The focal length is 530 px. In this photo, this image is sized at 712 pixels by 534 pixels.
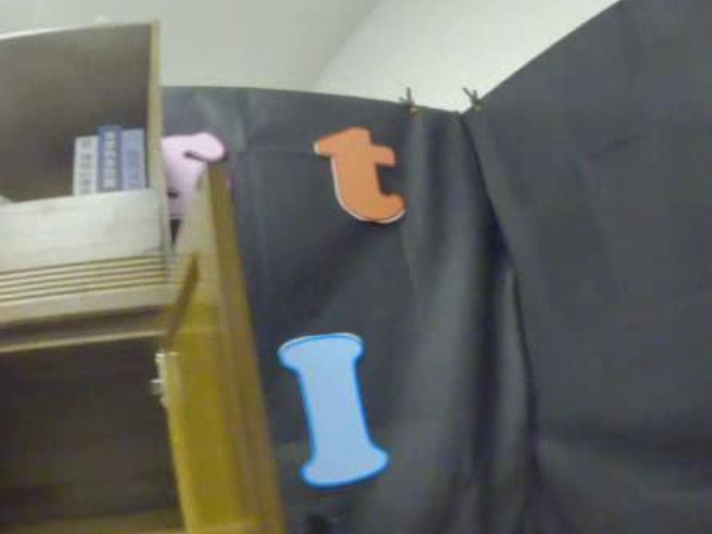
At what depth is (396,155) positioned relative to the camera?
50.09 inches

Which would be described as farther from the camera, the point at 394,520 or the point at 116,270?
the point at 394,520

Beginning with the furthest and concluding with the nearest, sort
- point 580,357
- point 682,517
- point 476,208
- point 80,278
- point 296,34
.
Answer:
1. point 296,34
2. point 476,208
3. point 580,357
4. point 682,517
5. point 80,278

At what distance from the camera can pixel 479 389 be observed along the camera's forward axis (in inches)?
38.96

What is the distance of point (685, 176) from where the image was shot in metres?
0.80

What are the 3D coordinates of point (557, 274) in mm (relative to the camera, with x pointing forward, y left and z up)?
(1039, -427, 0)

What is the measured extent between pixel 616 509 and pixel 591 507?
6.0 centimetres

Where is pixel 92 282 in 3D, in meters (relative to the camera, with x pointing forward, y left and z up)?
(0.438, 0.245, -0.006)

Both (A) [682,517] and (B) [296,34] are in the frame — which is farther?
(B) [296,34]

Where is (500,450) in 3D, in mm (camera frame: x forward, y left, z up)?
(942, -300, -401)

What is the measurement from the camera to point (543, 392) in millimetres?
1008

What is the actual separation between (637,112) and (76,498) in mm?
1303

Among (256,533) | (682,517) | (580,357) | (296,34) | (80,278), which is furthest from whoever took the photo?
(296,34)

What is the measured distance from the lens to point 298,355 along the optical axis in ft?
3.04

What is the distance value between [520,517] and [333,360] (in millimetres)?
549

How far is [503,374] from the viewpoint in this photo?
102.1cm

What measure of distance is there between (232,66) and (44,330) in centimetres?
271.4

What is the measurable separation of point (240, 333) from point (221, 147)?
0.99 m

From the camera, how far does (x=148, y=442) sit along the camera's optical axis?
70.7 centimetres

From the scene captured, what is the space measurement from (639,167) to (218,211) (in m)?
0.94

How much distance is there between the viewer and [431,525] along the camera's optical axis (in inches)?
32.71

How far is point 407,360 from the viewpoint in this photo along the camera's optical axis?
39.21 inches

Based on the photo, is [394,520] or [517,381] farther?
[517,381]
